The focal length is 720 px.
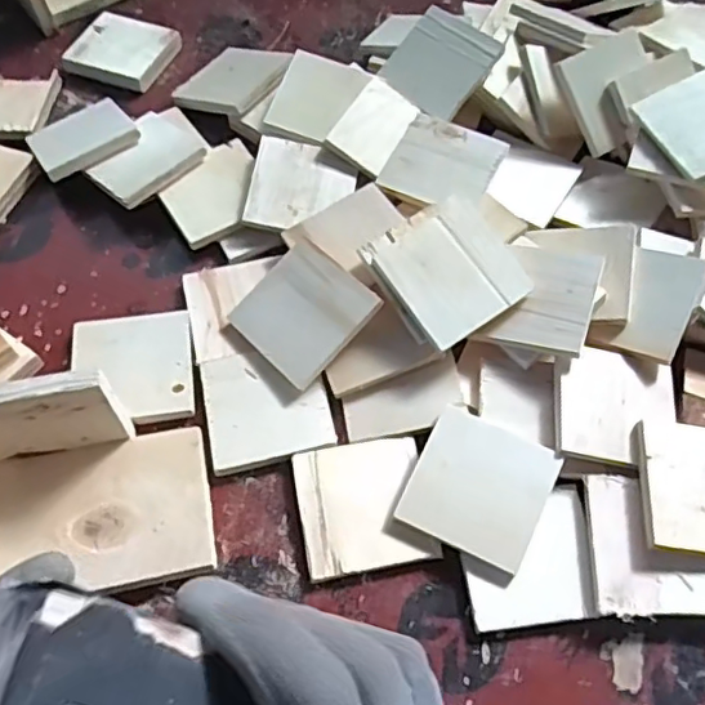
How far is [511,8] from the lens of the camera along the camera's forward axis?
69.3 cm

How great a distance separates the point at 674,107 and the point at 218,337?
425 mm

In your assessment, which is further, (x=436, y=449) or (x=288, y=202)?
(x=288, y=202)

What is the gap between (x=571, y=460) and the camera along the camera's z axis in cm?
50.4

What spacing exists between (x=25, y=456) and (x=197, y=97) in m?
0.380

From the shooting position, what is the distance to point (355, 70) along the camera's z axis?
2.192 feet

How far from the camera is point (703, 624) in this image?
475 mm

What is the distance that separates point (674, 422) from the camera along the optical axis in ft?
1.692

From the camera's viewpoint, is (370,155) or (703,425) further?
(370,155)

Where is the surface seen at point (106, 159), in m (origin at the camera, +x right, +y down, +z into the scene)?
(-0.216, -0.170, 0.635)

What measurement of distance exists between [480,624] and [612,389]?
0.192 meters

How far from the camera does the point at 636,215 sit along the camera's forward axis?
2.024 ft

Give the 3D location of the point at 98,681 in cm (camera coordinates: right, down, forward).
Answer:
(-6.6, 8.6, 19.1)

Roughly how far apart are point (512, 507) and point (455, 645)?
96 millimetres

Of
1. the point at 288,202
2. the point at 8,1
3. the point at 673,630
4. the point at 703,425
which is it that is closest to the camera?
the point at 673,630

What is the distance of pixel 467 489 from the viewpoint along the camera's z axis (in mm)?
490

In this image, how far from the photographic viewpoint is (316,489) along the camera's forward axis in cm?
50.7

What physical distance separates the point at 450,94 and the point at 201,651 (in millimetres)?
553

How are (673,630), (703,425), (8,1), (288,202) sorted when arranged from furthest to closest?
(8,1), (288,202), (703,425), (673,630)

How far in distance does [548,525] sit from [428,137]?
343 mm

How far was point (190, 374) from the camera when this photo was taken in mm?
552

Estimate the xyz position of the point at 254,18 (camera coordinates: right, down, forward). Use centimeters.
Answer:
(-10.6, -36.0, 77.5)

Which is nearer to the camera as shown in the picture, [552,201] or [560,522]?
[560,522]
